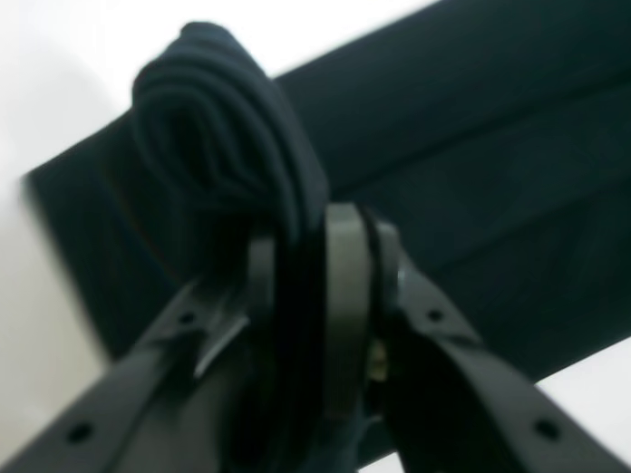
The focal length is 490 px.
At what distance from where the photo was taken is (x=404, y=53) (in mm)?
178

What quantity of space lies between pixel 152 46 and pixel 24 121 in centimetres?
5.4

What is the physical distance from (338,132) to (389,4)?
0.06 meters

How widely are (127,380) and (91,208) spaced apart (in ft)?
0.43

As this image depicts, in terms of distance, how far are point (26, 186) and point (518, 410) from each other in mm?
184

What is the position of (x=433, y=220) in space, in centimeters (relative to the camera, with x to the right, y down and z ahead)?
(4.3, -0.6, 18.0)

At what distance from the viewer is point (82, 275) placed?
18.4 cm

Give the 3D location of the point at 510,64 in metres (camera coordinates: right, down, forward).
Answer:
(0.070, -0.061, 0.179)

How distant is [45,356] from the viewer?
185 mm

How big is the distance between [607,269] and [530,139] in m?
0.06

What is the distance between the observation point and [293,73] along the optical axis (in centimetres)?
18.6

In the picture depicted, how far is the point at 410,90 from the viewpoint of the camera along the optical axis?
0.579ft

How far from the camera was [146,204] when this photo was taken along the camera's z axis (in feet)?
0.59

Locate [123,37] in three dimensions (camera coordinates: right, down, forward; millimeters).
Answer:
(-70, -72, 185)

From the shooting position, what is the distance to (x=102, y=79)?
0.18 metres

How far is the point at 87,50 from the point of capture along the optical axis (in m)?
0.18

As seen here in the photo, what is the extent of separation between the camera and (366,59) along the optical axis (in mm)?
181
